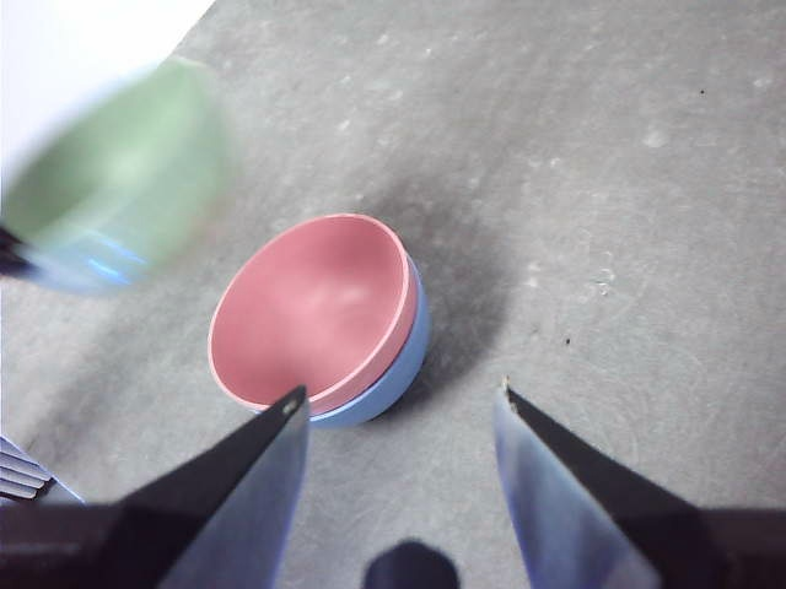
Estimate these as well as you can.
is the red bowl located at (315, 313) on the gripper's right side
a: Yes b: No
b: No
I need to center on the blue bowl located at (383, 393). Shift left or right?
a: left b: right
a: left
How far ahead of the fingertips, along the approach axis, is the blue bowl located at (383, 393)?
a: 8.1 centimetres b: 12.1 centimetres c: 17.9 centimetres
c: 17.9 centimetres
